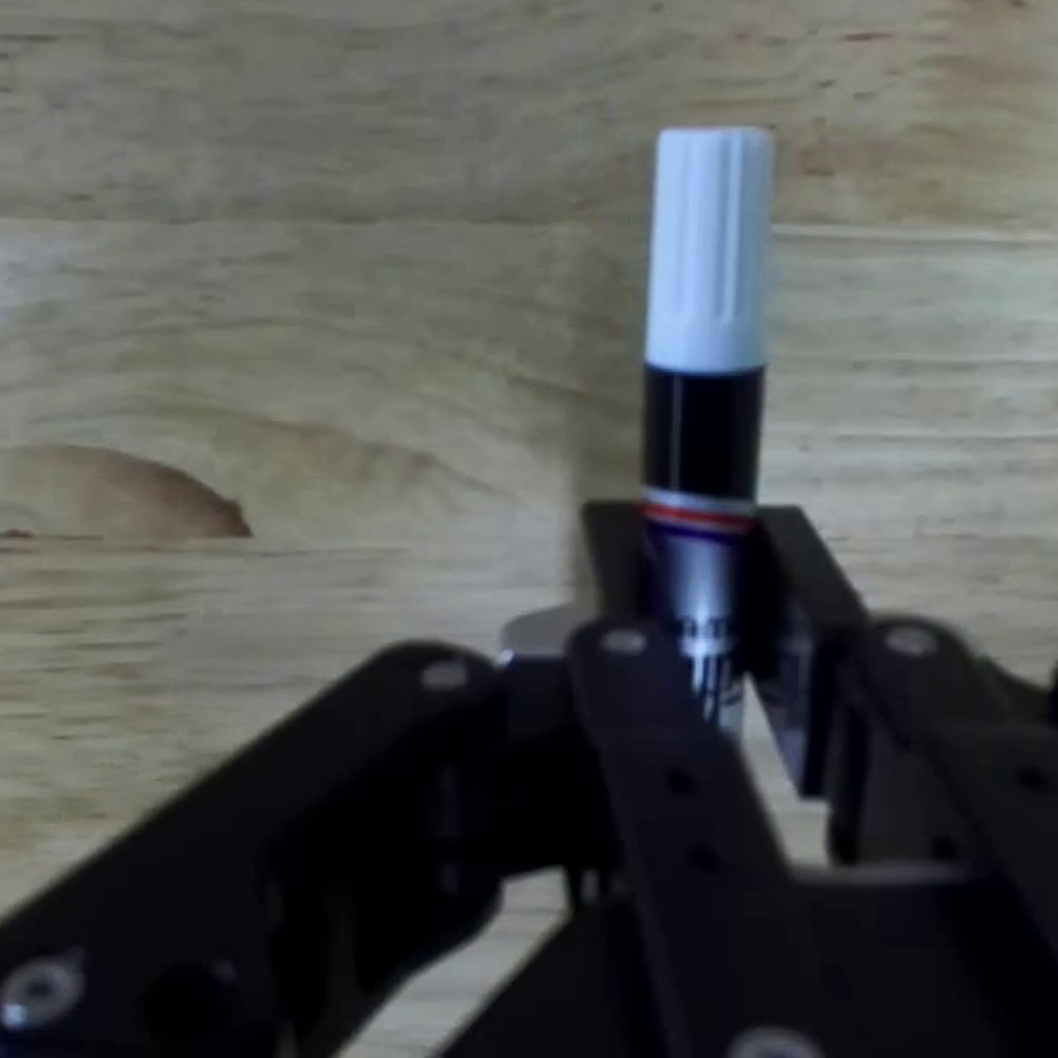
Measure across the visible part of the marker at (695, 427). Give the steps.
Physical size ≈ 1.4 cm
Edge pixels: (645, 426), (759, 430)
Size in the image = √((759 − 645)² + (430 − 426)²) = 114 px
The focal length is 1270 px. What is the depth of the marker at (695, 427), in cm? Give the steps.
Depth = focal length × physical size ÷ size in the image = 1270 × 1.4 ÷ 114 = 15.6 cm
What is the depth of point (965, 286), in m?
0.195
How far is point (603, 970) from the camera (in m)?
0.087
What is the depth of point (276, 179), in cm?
19.0
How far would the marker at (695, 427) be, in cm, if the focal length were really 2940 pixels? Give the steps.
Depth = focal length × physical size ÷ size in the image = 2940 × 1.4 ÷ 114 = 36.1 cm
